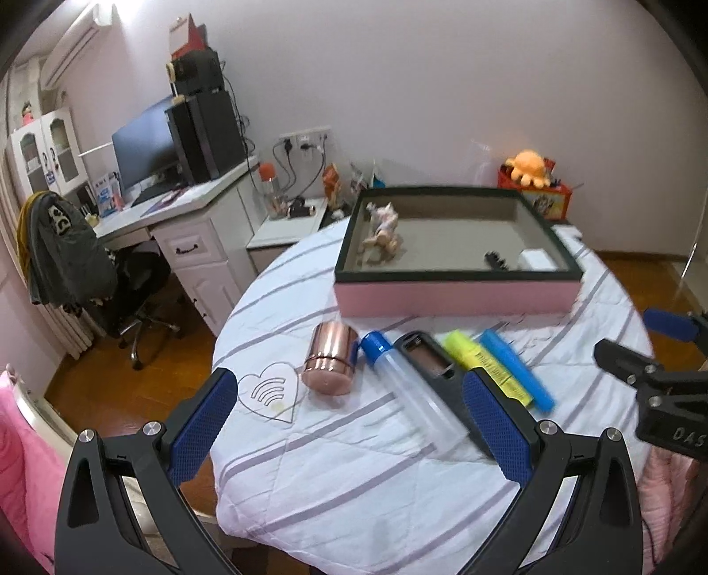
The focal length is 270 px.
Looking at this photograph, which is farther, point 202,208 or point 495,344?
point 202,208

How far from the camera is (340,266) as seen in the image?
0.285 metres

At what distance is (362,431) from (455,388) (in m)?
0.084

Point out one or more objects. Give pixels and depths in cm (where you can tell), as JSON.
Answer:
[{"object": "blue cap", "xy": [375, 345], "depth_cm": 23.3}, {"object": "black casing", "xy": [436, 371], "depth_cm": 22.0}, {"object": "rose-gold tin", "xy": [329, 364], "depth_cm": 21.1}, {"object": "white desk", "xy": [190, 220], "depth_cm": 80.1}, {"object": "yellow highlighter", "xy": [486, 363]}, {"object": "blue highlighter", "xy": [515, 367], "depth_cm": 19.9}]

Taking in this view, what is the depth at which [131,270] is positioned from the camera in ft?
3.394

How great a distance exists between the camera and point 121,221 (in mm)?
901

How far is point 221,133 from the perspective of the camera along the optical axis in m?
0.879

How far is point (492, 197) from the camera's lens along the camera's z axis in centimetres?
39.4

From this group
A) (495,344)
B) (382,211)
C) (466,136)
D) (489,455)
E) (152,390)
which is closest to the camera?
(489,455)

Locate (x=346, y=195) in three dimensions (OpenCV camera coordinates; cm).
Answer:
(-0.4, -43.7, 120.0)

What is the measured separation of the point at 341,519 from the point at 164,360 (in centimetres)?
146.0

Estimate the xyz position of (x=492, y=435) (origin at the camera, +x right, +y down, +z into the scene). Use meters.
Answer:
(0.051, 0.051, 0.076)

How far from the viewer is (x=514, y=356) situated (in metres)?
0.205

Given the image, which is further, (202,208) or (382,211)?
(202,208)

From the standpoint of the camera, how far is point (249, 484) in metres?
0.168

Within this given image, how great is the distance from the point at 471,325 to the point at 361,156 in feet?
3.514

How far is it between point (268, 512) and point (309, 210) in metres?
1.106

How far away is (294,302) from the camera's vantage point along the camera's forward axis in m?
0.326
